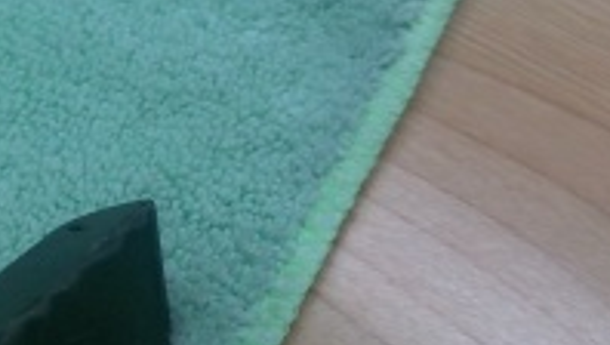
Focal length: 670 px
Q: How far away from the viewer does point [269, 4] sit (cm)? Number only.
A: 13.0
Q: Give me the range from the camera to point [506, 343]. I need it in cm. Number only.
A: 9.6
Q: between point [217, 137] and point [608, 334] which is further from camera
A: point [217, 137]
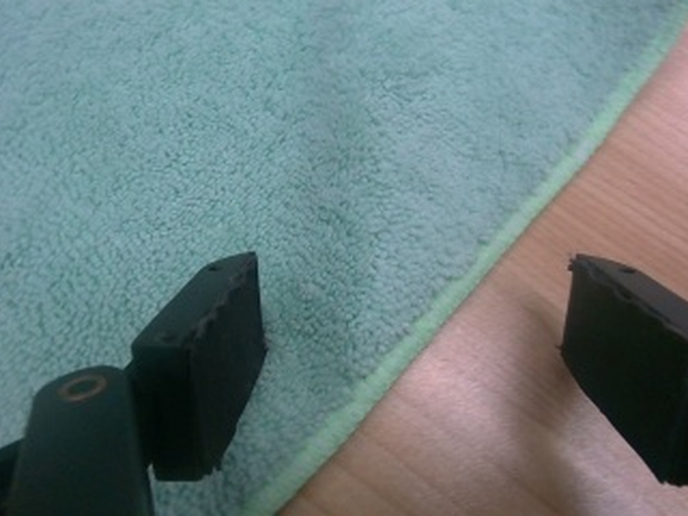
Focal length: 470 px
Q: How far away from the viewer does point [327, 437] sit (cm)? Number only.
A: 9.9
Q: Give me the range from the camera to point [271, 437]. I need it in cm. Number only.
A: 9.9
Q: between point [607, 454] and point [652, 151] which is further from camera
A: point [652, 151]
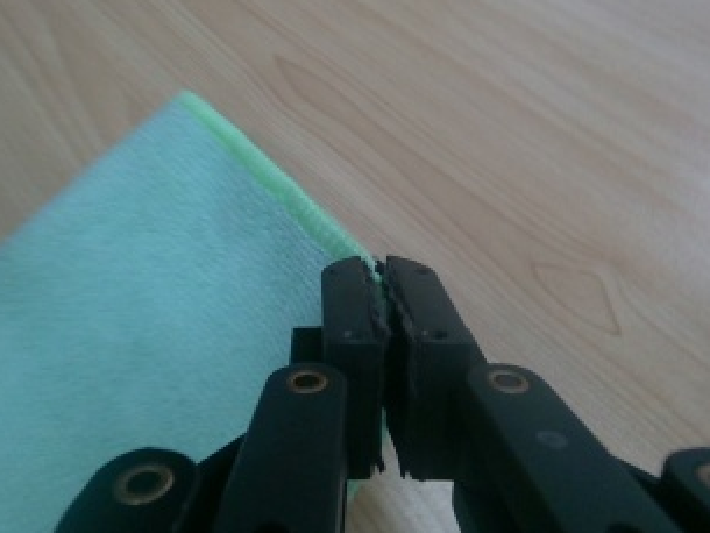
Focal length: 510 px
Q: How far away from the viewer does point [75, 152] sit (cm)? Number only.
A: 17.8
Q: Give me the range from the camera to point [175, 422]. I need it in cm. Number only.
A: 12.0
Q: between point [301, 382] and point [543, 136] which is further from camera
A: point [543, 136]
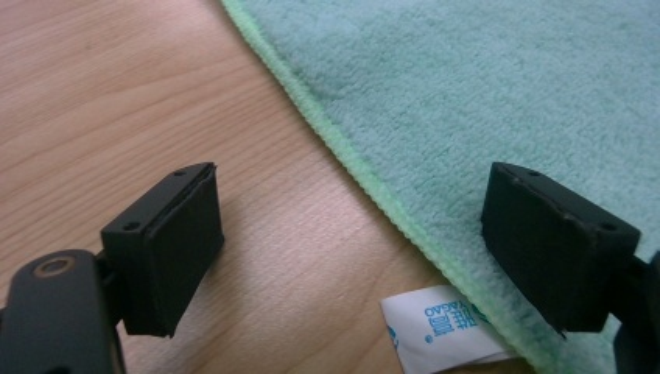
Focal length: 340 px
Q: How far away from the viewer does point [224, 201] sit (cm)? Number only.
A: 10.6
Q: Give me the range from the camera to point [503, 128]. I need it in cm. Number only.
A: 10.4
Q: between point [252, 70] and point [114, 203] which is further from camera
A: point [252, 70]
